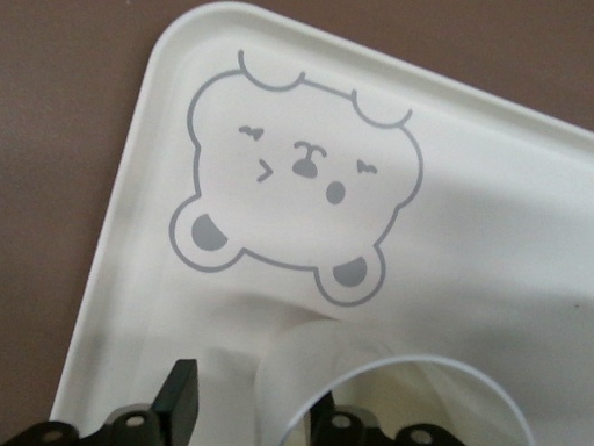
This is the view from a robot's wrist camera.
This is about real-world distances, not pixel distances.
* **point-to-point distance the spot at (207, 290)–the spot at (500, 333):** 137 mm.
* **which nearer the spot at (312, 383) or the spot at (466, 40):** The spot at (312, 383).
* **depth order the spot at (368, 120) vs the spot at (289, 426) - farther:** The spot at (368, 120).
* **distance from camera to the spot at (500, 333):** 212 mm.
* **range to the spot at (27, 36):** 166 mm.
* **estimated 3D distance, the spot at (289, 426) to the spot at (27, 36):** 168 mm.
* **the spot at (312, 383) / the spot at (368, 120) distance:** 111 mm.
